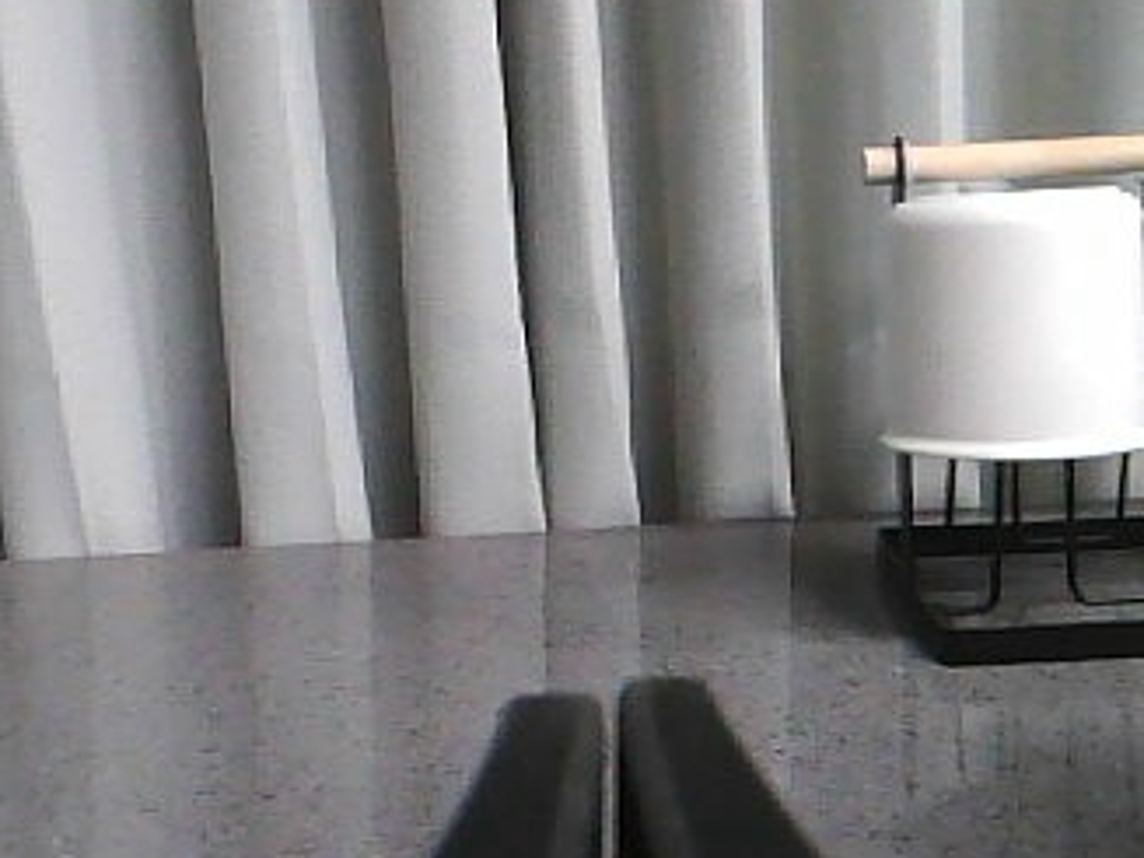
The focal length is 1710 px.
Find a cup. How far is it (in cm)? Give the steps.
Location: (1016, 288)
Endpoints: (1070, 190), (1070, 457)
Span in pixels = 457 − 190 = 267 px
True span ≈ 8.8 cm
Distance from the camera = focal length × true span / span in pixels = 1710 × 8.8 / 267 = 56.4 cm
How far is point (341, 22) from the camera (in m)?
0.775
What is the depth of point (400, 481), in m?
0.815
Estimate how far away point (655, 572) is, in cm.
72.7
